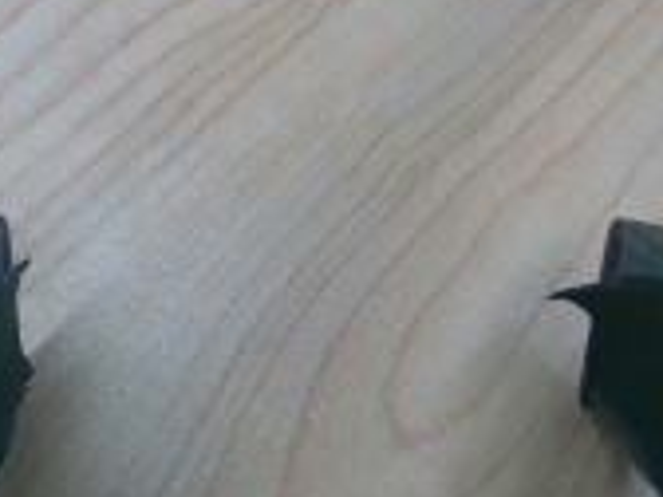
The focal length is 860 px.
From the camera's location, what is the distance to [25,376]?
0.102 meters

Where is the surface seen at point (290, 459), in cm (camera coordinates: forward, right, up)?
(9.9, -0.5, -2.5)

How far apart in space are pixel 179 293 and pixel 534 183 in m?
0.051

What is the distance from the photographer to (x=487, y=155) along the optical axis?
0.402 ft

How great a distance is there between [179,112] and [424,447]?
0.188 feet

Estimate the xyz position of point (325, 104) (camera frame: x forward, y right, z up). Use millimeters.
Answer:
(124, -1, 20)

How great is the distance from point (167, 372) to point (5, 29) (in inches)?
2.38

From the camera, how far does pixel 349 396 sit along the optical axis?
4.09 inches

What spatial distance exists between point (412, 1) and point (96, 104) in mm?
51

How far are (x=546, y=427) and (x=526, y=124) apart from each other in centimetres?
4.5

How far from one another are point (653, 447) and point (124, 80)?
8.4 cm

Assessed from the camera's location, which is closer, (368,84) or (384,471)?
(384,471)

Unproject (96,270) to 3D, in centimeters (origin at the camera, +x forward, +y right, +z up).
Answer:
(10.8, -3.1, -0.3)

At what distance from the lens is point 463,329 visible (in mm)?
110

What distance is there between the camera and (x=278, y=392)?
103mm

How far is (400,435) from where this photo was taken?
0.102 meters

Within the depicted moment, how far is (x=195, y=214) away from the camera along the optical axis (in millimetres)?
114

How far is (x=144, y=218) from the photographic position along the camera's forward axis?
4.43 inches

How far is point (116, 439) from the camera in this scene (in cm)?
9.8

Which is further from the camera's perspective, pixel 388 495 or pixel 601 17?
pixel 601 17

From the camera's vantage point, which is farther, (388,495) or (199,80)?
(199,80)
